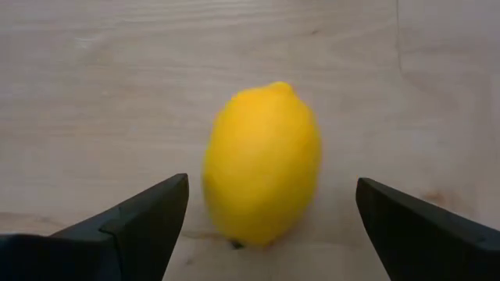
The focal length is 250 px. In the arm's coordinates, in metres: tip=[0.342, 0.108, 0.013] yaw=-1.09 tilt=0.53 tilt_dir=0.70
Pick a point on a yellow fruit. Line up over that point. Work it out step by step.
Yellow fruit: pixel (262, 157)
Where the gripper would land: (276, 184)
Offset right in the picture ≈ -0.004 m
Offset up in the picture ≈ 0.010 m
Picture right, in the arm's axes = (cos(yaw), sin(yaw)) = (cos(-1.09), sin(-1.09)) = (0.462, -0.887)
Picture up, in the arm's axes = (-sin(yaw), cos(yaw)) = (0.887, 0.462)
Move = offset right × picture right + offset up × picture up = -0.004 × (0.462, -0.887) + 0.010 × (0.887, 0.462) = (0.007, 0.008) m
New position = tip + move = (0.342, 0.108) + (0.007, 0.008) = (0.349, 0.116) m
Length of the move = √(0.007² + 0.008²) = 0.011 m
Lined up already (within 0.02 m)? 0.011 < 0.02, so yes
